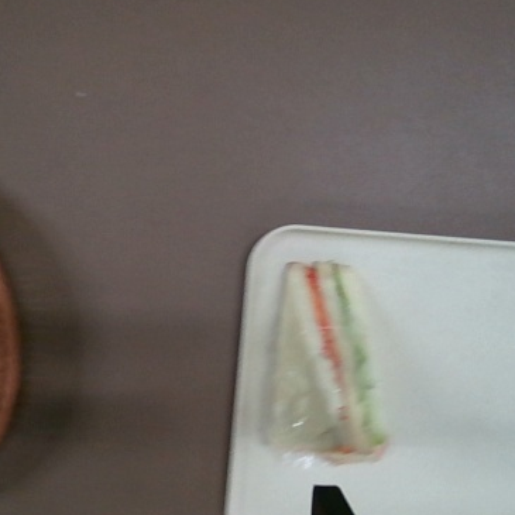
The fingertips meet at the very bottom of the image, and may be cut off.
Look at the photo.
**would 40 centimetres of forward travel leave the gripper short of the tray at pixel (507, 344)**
no

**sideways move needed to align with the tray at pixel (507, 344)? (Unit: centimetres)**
right by 24.8 centimetres

